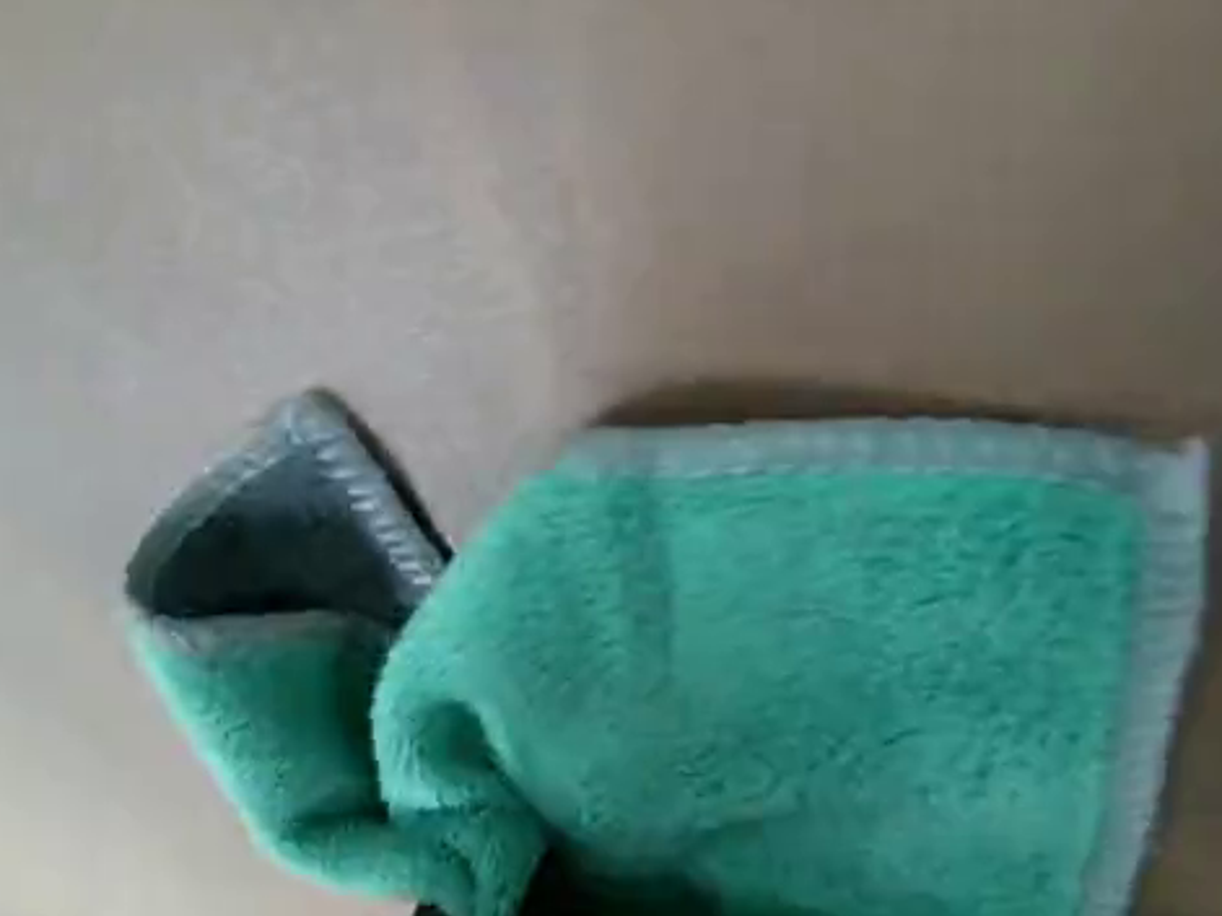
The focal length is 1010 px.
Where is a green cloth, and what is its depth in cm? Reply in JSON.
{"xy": [818, 694], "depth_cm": 10.8}
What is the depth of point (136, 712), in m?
0.187
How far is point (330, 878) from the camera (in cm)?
13.2
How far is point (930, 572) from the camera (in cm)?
9.8
